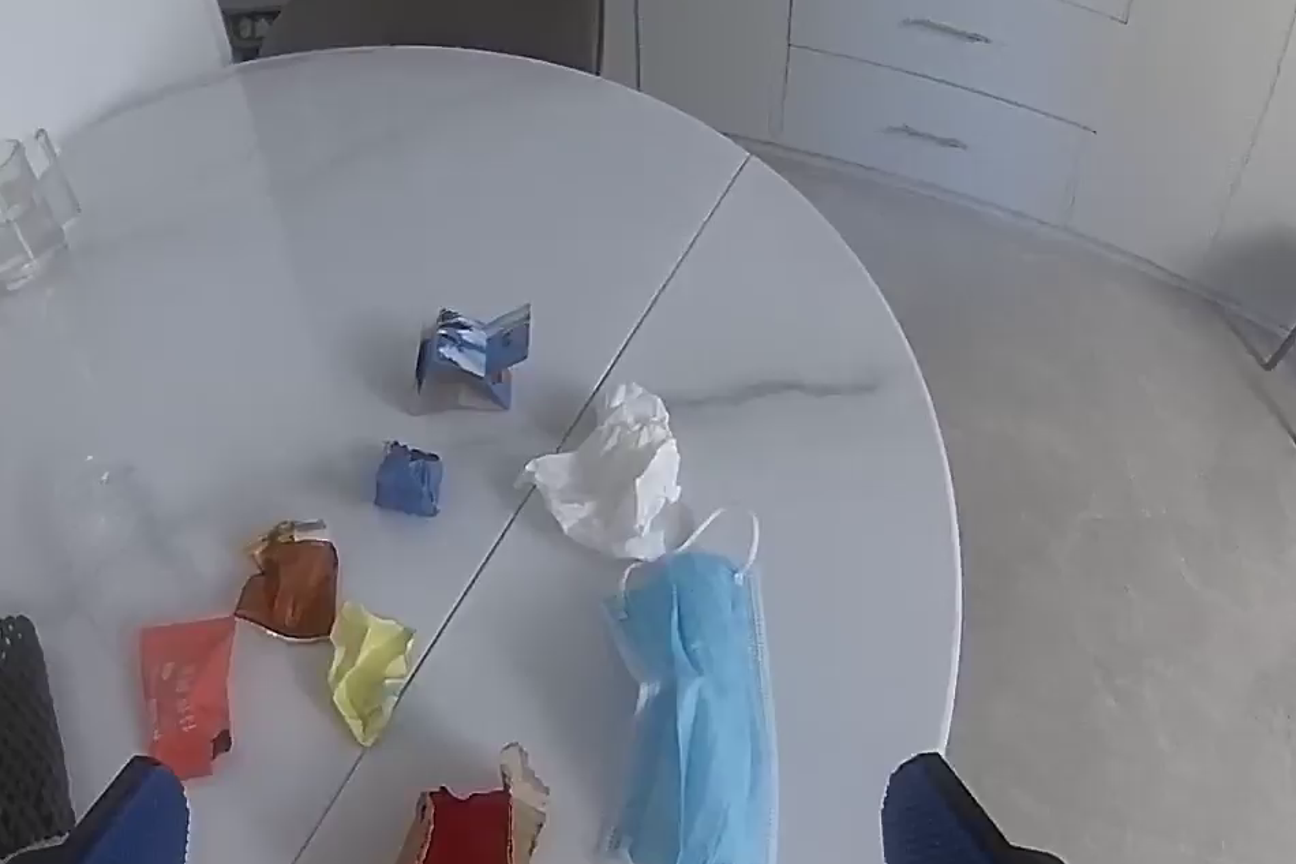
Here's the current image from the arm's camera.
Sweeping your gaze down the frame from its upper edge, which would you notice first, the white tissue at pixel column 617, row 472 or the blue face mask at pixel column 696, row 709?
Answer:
the white tissue
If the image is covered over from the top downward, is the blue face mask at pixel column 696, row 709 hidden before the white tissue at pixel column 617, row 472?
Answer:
no
